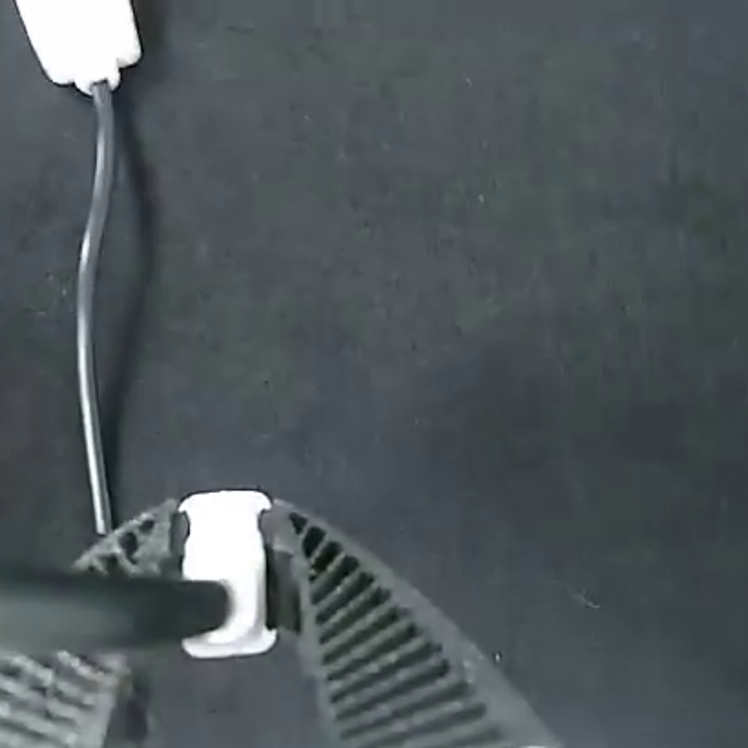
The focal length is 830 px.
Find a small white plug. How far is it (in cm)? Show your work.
Pixel: (83, 35)
Edge pixels: (31, 43), (139, 43)
Size in the image = 139 - 31 = 108 px
True size: about 3.0 cm
Depth = focal length * true size / size in the image = 830 * 3.0 / 108 = 23.1 cm
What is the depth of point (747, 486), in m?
0.222
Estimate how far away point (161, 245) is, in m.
0.238
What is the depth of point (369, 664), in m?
0.094
